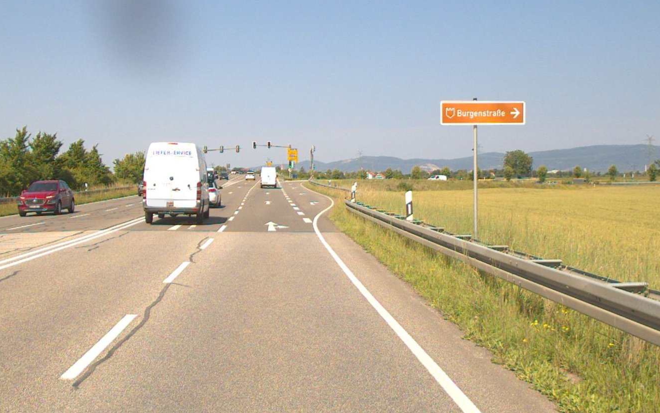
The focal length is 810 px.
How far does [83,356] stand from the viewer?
278 inches

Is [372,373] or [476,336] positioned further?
[476,336]

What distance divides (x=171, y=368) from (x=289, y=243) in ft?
42.8

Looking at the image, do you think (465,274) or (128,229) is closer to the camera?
(465,274)

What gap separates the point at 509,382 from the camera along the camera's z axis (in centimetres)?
647

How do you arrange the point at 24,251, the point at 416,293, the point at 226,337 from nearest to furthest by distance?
the point at 226,337 < the point at 416,293 < the point at 24,251

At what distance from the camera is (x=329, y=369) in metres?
6.81

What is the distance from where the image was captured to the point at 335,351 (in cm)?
748

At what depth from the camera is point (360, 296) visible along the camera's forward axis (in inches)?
439

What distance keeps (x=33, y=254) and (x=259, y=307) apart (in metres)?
7.92

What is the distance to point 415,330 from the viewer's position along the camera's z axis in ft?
28.4

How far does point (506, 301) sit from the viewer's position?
28.9 feet

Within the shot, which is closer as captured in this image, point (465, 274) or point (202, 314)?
point (202, 314)

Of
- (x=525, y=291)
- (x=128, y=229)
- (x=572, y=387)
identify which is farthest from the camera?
(x=128, y=229)

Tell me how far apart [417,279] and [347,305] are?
2547 mm

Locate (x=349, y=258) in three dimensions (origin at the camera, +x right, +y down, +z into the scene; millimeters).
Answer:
(394, 996, 16268)

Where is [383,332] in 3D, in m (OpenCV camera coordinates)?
(0.55, 1.24, 8.47)

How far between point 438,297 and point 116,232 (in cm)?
1449

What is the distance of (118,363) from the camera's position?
679 centimetres

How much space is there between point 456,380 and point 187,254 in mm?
10985

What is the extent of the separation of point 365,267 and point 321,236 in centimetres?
787

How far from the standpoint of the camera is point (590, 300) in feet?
22.6

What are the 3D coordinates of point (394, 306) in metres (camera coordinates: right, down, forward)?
(0.80, 1.20, 10.28)
